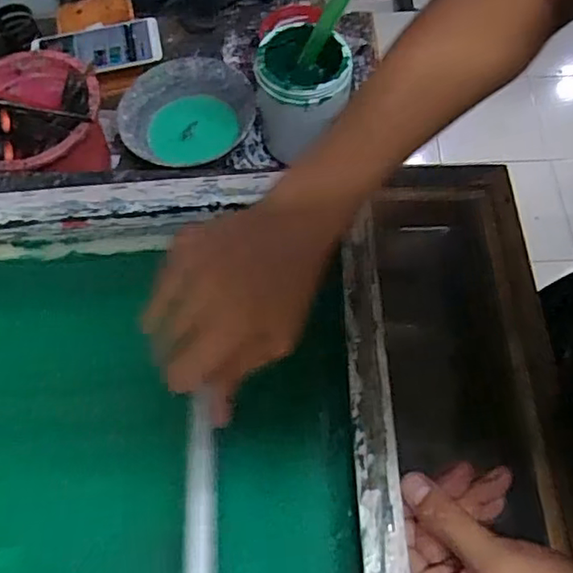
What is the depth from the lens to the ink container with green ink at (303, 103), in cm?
66.7
